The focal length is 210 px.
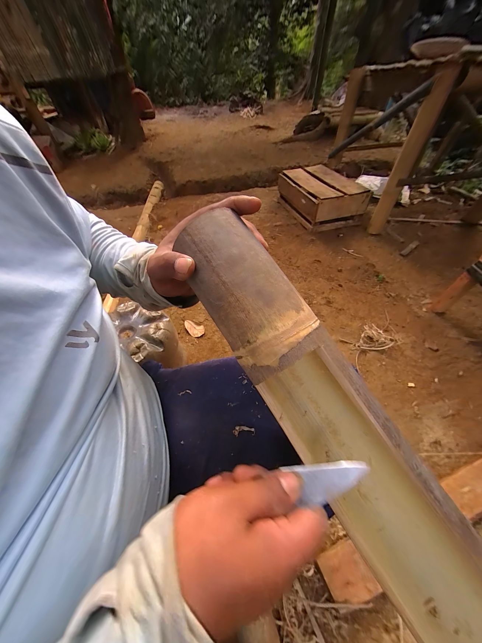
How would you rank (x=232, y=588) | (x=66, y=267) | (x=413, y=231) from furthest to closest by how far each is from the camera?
1. (x=413, y=231)
2. (x=66, y=267)
3. (x=232, y=588)

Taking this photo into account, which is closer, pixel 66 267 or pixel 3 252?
pixel 3 252

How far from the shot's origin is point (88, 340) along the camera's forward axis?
6.91 inches

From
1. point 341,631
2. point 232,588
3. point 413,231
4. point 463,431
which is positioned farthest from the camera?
point 413,231

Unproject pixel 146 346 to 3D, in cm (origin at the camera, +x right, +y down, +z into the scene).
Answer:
(-24.9, 6.6, 55.2)

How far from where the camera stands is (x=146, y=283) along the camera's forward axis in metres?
0.253

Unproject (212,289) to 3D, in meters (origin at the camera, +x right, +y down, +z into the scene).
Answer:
(-0.025, -0.028, 0.183)

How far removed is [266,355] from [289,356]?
0.017 m

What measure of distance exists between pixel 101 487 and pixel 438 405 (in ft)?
2.981

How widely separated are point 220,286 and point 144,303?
0.550ft

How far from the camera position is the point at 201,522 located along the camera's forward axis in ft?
0.432

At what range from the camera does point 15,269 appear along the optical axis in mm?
137

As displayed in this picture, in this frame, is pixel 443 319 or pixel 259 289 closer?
pixel 259 289

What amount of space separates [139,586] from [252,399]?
0.150 metres

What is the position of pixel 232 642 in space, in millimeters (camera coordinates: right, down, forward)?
(-16, 613, 402)

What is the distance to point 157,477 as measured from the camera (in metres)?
0.223

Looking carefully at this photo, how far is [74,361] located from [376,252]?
4.607 feet

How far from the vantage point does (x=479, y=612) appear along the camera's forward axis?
0.576 ft

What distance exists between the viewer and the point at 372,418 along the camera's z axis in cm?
15.4

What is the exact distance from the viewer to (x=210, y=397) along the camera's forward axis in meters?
0.259

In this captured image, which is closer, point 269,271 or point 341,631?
point 269,271

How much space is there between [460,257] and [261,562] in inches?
61.97

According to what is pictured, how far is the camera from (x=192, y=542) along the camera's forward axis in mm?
124
